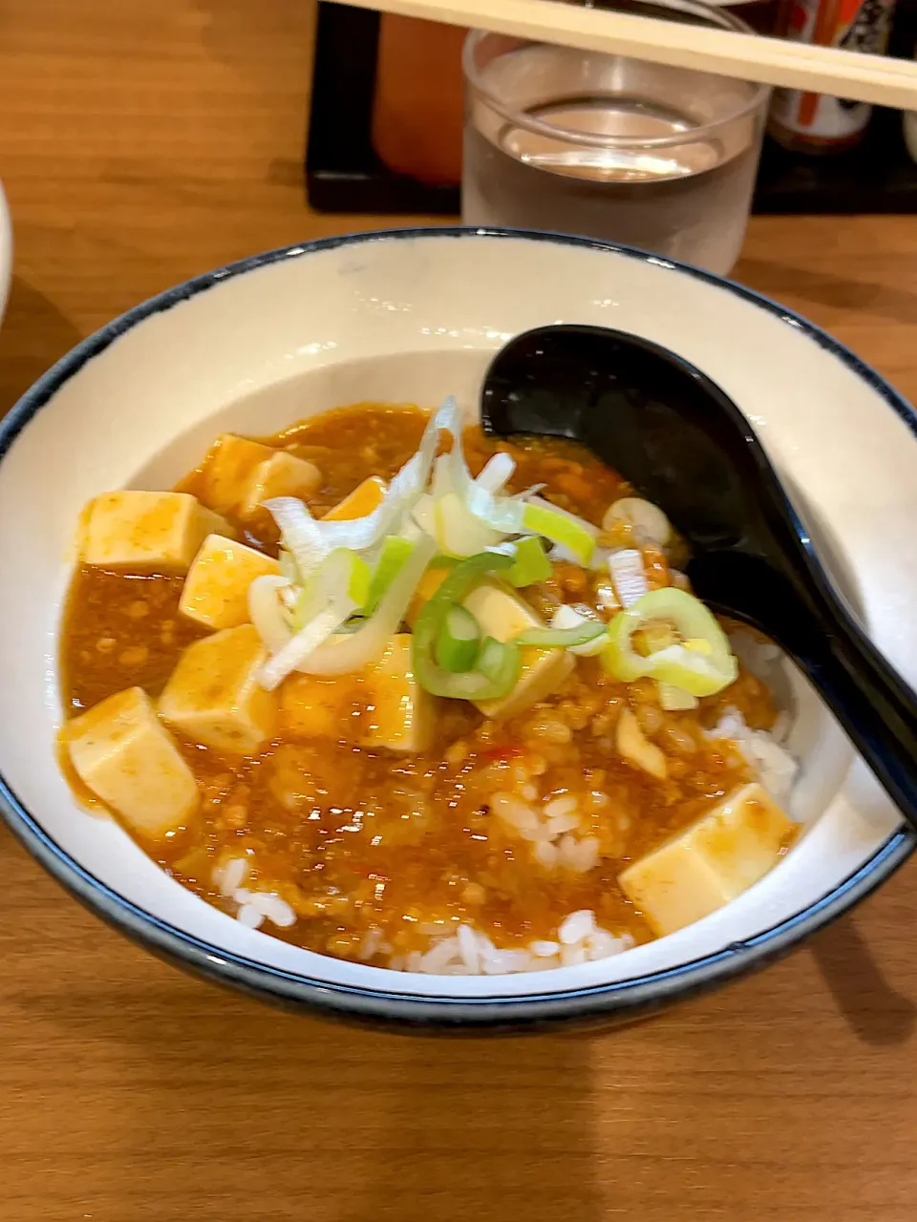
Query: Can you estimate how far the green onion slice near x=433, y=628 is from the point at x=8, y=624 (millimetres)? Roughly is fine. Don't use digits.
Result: eighty-one millimetres
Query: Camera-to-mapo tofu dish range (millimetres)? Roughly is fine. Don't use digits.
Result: two hundred seventy-four millimetres
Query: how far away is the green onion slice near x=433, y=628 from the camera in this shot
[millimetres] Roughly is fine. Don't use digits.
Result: two hundred seventy-six millimetres
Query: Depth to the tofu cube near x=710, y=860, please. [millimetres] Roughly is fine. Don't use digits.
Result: two hundred fifty-eight millimetres
